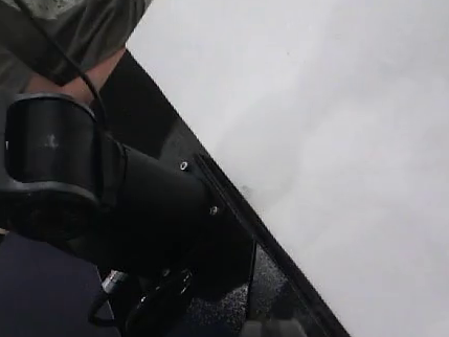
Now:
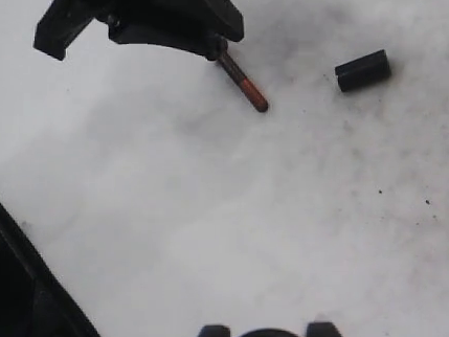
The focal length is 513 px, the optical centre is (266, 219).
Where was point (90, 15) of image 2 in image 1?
out of view
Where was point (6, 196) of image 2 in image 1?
[228, 163]
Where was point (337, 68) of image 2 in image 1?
out of view
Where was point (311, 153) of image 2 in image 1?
out of view
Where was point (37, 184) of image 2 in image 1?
[257, 149]
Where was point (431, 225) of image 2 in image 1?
out of view
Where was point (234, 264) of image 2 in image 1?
out of view
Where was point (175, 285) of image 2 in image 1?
[412, 242]
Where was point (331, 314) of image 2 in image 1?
out of view
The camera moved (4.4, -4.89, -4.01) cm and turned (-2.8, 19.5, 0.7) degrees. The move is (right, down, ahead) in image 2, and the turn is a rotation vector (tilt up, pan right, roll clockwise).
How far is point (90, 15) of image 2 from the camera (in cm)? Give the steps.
Match in image 1: out of view, so can't triangulate
Depth ~ 29.5 cm
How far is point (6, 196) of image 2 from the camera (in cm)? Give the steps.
Match in image 1: (228, 163)
Lens distortion: small
Without the rotation = (228, 163) rotated by (2.8, -19.5, -0.7) degrees = (38, 133)
Disparity in y = 133 - 196 = -63 px
Pixels from centre = 133 - 219 = -86 px
Depth = (focal length * move down - pixels from centre * move ahead) / disparity = (513 * (-4.89) - (-86) * (-4.01)) / (-63) = (-2508.57 - 344.86) / (-63) = -2853.43 / (-63) = 45.3 cm
